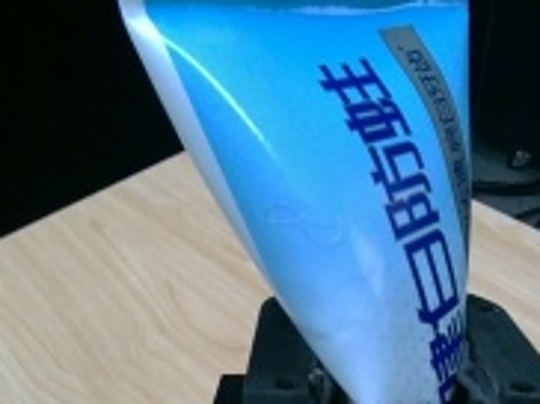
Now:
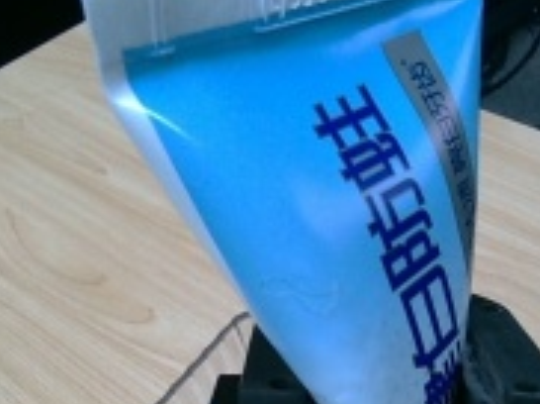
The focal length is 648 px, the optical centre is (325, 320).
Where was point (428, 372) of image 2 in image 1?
moved
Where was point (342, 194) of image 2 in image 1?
moved
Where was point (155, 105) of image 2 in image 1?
moved
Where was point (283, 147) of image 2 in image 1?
moved
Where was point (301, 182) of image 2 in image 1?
moved
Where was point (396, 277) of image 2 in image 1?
moved
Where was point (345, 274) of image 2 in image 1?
moved
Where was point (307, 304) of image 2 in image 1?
moved
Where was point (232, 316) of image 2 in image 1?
hidden
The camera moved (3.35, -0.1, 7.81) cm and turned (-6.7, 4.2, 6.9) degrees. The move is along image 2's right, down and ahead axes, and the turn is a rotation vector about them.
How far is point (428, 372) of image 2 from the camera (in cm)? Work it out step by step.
In image 1: it moved, so can't triangulate
Estimated depth ≈ 8.1 cm
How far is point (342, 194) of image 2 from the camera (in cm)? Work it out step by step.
In image 1: it moved, so can't triangulate
Estimated depth ≈ 7.0 cm
